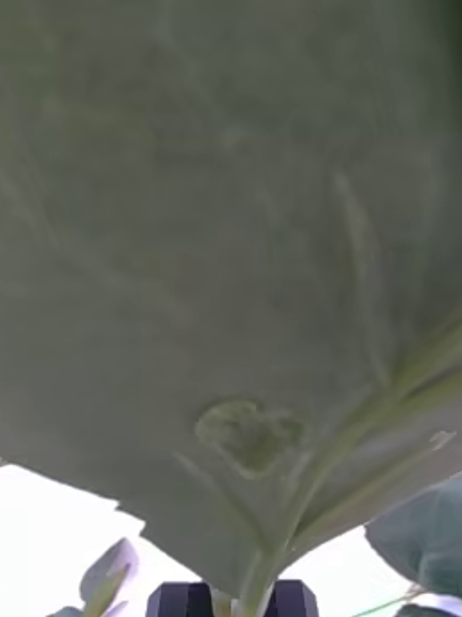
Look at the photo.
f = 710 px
Operator: How far apart, point to point, are the surface at (65,542) and the surface at (328,596)?
Robot: 0.300m.
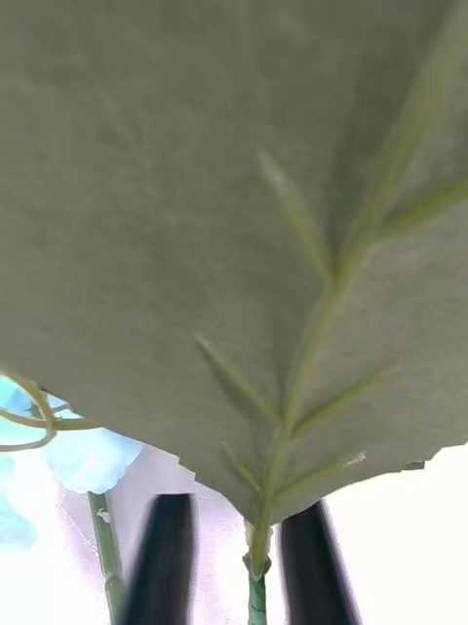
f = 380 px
Operator: How far apart, point to point, are the surface at (444,517) and the surface at (97,536)?
Robot: 0.117m.
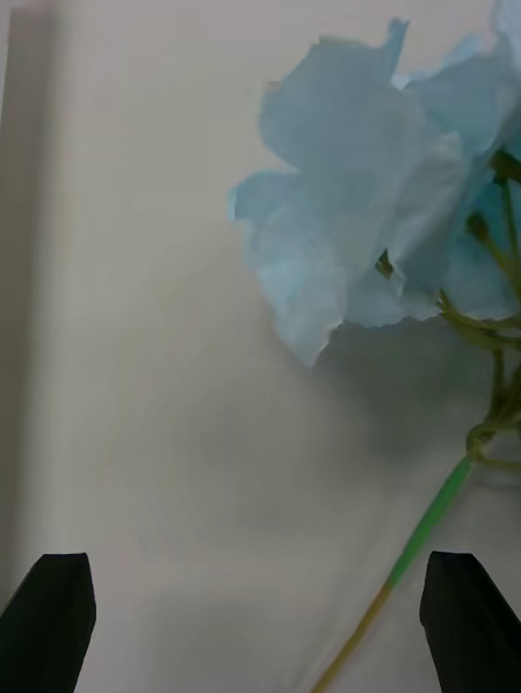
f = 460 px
Operator: How far apart, point to point, are the surface at (109,598) and the surface at (216,479)?
Robot: 0.054m.
